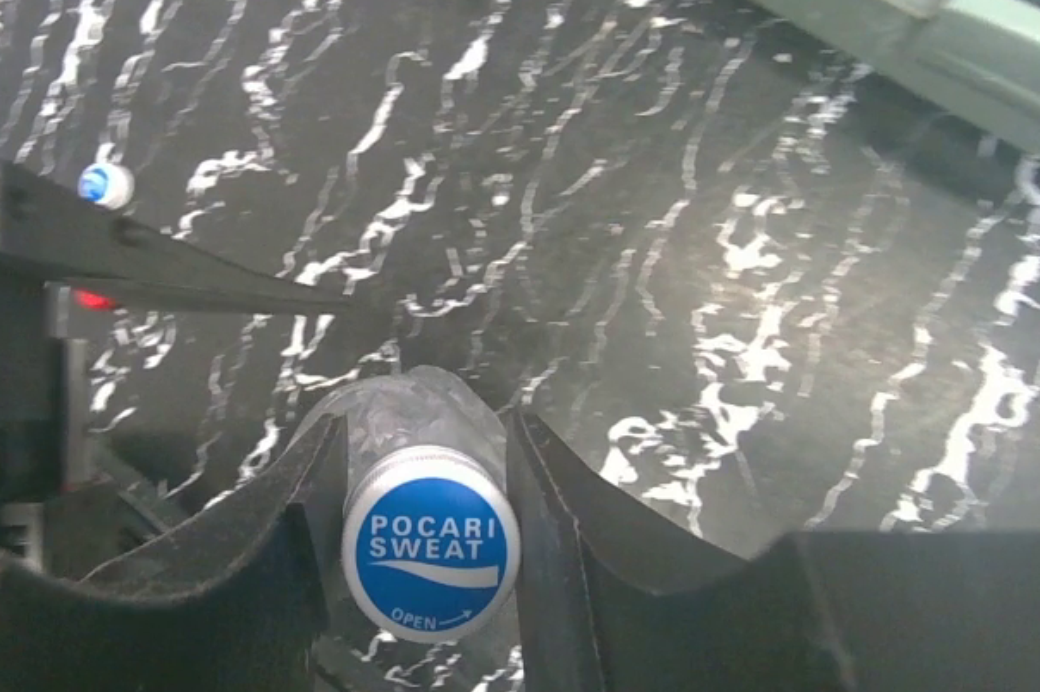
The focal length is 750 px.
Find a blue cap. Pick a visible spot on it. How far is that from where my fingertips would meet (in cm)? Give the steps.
Where the fingertips would meet: pixel (430, 428), depth ≈ 14.9 cm
Blue cap: pixel (431, 531), depth ≈ 11.6 cm
Ahead = object depth - fingertip depth = 11.6 - 14.9 = -3.3 cm
Right of the fingertips ≈ 0.0 cm
Down from the fingertips ≈ 1.2 cm
Straight-line distance = √(ahead² + right² + down²) = √((-3.3)² + 0.0² + 1.2²) = 3.5 cm
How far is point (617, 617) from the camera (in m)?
0.06
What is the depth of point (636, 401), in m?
0.40
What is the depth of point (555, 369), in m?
0.42
